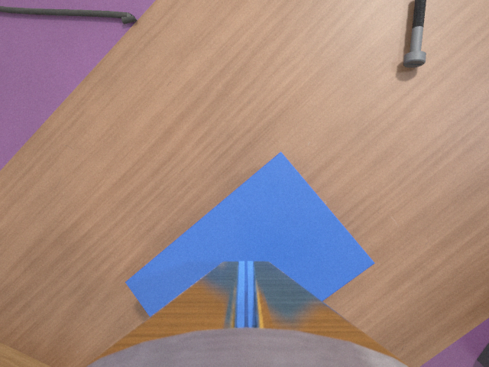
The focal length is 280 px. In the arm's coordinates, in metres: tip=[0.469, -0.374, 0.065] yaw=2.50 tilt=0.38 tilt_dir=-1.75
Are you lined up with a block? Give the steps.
Block: pixel (258, 232)
Where the gripper would land: (255, 248)
Gap right in the picture ~ 0.001 m
Gap up in the picture ~ 0.007 m
Picture right, in the arm's axes = (cos(yaw), sin(yaw)) = (cos(2.50), sin(2.50)) = (-0.801, 0.598)
Picture up, in the arm's axes = (-sin(yaw), cos(yaw)) = (-0.598, -0.801)
Move = gap right * picture right + gap up * picture up = 0.001 * (-0.801, 0.598) + 0.007 * (-0.598, -0.801) = (-0.005, -0.005) m
Goal = tip + move = (0.469, -0.374) + (-0.005, -0.005) = (0.464, -0.379) m
Length of the move = sqrt((-0.005)**2 + (-0.005)**2) = 0.007 m
Lined up (within 0.02 m)? 0.007 < 0.02, so yes
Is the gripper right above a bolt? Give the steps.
Bolt: pixel (416, 37)
Where the gripper would land: (255, 248)
Gap right in the picture ~ 0.075 m
Gap up in the picture ~ 0.100 m
Picture right, in the arm's axes = (cos(yaw), sin(yaw)) = (cos(2.50), sin(2.50)) = (-0.801, 0.598)
Picture up, in the arm's axes = (-sin(yaw), cos(yaw)) = (-0.598, -0.801)
Move = gap right * picture right + gap up * picture up = 0.075 * (-0.801, 0.598) + 0.100 * (-0.598, -0.801) = (-0.120, -0.035) m
Goal = tip + move = (0.469, -0.374) + (-0.120, -0.035) = (0.349, -0.409) m
Length of the move = sqrt((-0.120)**2 + (-0.035)**2) = 0.125 m
Lined up (within 0.02 m)? 0.125 >= 0.02, so no
